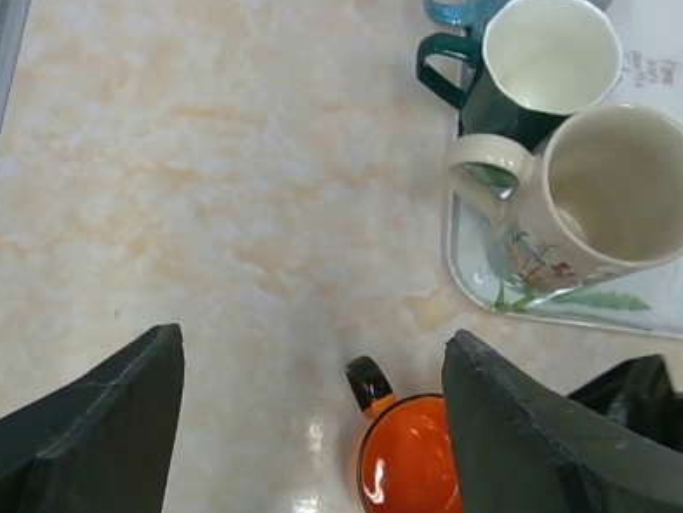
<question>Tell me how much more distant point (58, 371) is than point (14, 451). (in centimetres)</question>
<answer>Roughly 36.9 cm farther from the camera.</answer>
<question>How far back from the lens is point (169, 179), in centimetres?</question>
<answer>It's about 49.0 cm away.</answer>
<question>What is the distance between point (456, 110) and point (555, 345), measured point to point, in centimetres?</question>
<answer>approx 19.0 cm</answer>
